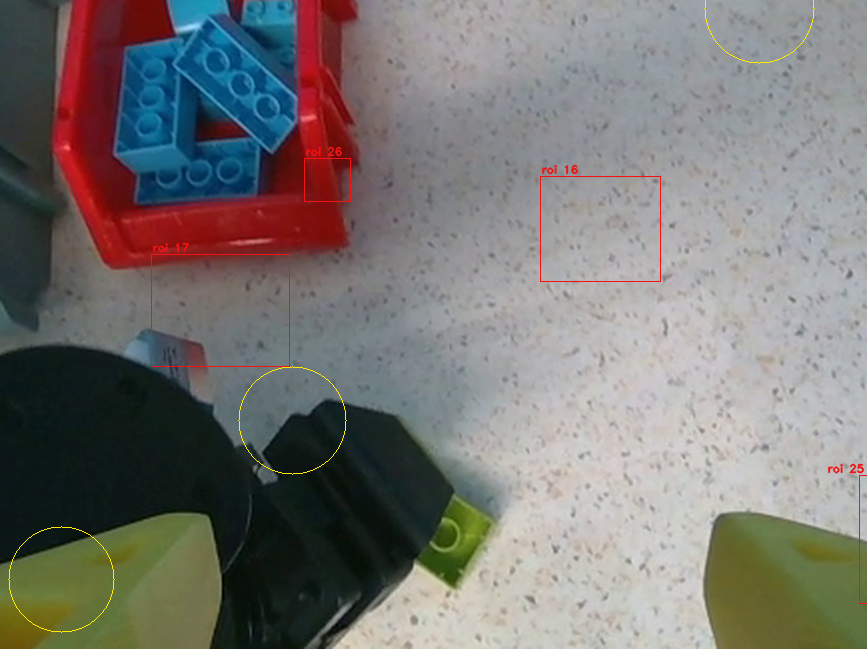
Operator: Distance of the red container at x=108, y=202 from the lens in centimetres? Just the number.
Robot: 36.0
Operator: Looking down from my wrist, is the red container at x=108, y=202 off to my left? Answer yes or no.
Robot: Yes.
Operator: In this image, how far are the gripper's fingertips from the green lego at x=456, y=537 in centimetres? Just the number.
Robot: 23.9
